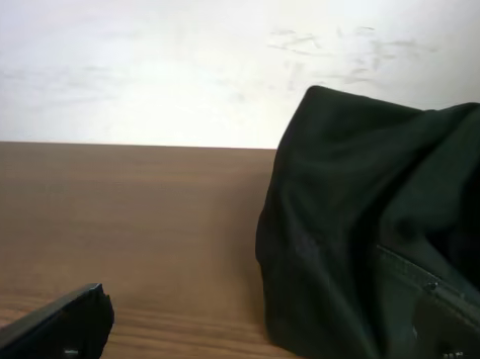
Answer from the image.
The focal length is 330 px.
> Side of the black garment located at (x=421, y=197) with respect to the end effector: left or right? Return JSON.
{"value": "right"}
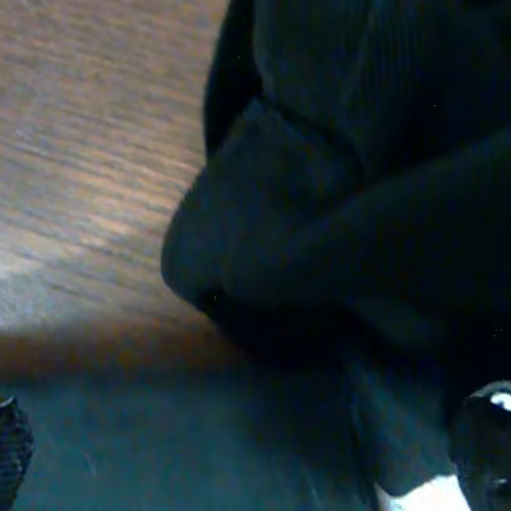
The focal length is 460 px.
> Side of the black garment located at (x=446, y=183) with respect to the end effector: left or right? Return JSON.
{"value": "right"}
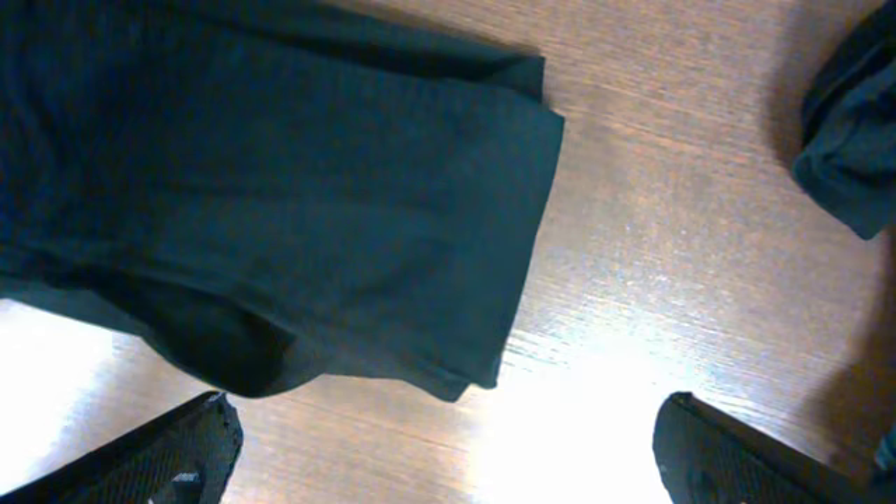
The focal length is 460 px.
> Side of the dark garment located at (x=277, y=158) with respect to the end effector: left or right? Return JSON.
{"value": "left"}
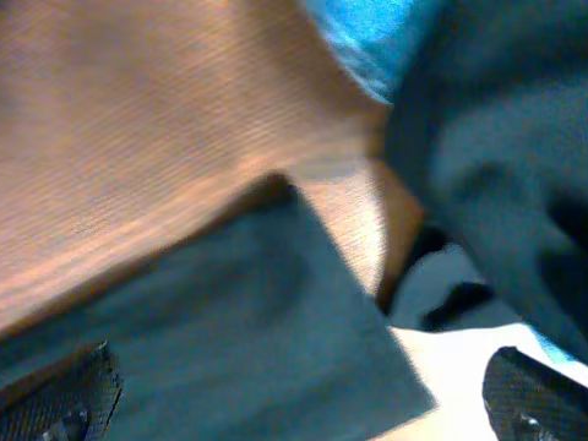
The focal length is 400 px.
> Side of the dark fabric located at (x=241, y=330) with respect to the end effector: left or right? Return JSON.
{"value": "left"}
